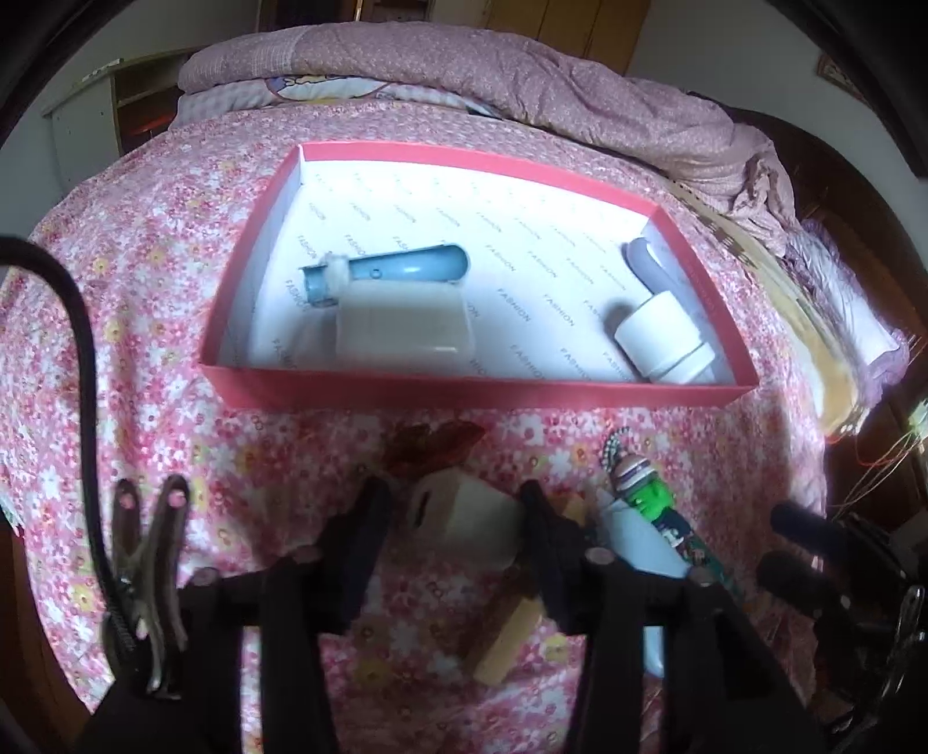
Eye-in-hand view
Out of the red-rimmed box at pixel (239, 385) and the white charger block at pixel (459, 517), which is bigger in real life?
The red-rimmed box.
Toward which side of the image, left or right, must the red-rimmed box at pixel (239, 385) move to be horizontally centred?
Right.
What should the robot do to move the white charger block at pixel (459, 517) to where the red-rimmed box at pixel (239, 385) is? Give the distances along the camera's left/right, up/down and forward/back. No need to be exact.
Left: 75 mm, up: 37 mm, forward: 15 mm.
